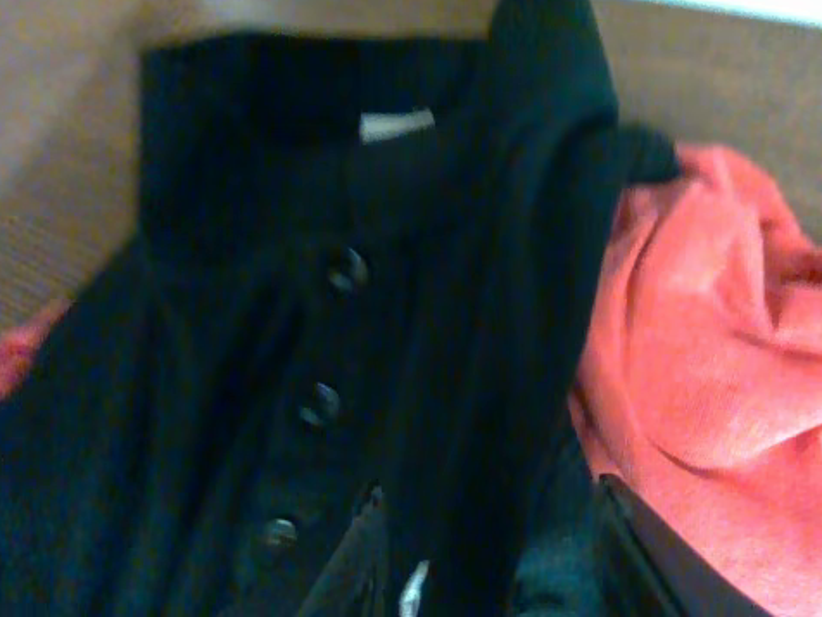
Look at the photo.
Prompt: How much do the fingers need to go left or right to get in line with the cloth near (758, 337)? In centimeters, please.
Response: 6.8 cm right

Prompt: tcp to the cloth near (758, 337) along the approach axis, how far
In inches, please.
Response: approximately 2.1 in

